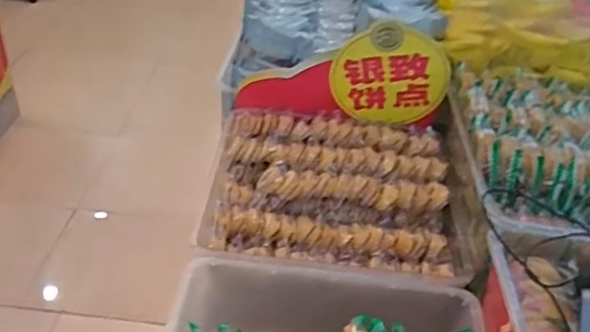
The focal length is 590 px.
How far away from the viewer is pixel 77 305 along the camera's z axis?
1558 millimetres

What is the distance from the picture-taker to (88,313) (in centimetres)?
154.9

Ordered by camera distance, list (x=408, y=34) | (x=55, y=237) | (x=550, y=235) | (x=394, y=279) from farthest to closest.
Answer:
1. (x=55, y=237)
2. (x=408, y=34)
3. (x=394, y=279)
4. (x=550, y=235)

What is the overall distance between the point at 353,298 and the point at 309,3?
479mm

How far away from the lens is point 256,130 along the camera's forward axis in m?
0.81

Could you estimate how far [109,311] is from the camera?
154.9 cm

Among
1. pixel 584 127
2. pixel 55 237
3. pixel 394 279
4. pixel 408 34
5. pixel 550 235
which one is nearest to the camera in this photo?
pixel 550 235

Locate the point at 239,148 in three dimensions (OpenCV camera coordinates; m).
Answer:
(-0.073, -0.023, 0.777)

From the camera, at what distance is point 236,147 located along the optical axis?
779mm

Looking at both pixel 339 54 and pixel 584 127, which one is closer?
pixel 584 127

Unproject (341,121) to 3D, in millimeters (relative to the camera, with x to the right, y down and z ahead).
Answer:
(64, -62, 821)

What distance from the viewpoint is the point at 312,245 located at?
2.255 feet

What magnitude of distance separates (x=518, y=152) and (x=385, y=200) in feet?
0.56

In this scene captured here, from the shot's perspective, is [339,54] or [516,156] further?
[339,54]

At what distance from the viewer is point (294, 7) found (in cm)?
87.1

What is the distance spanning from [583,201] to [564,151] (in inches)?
2.25

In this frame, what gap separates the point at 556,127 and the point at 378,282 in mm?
273

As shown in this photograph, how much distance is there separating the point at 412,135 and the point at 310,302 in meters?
0.30

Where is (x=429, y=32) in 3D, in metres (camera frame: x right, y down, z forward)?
(0.175, -0.175, 0.777)

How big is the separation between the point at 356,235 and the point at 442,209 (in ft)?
0.37

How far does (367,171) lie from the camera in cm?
74.8

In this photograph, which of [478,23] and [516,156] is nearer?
[516,156]

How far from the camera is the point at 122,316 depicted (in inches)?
60.90
